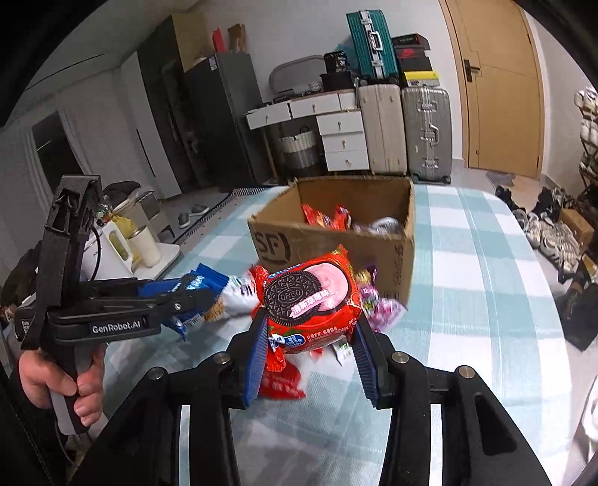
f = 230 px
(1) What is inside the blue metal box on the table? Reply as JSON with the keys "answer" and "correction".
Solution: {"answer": "snack packets", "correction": "the box is brown cardboard, not blue metal"}
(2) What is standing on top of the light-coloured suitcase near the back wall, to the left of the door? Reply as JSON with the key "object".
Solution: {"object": "a teal suitcase"}
(3) How far is the spot at column 434, row 336 from where the picture was taken? Use cm. Answer in a sentence.
Solution: The camera is 21.4 centimetres from the spot at column 434, row 336.
(4) The spot at column 431, row 376 is how far from the camera? Use cm. Tell me briefly.
Solution: About 6.5 centimetres from the camera.
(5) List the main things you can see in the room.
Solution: Table, checked cloth, cardboard box, snack packets, grippers, suitcases, drawers, door, shoes
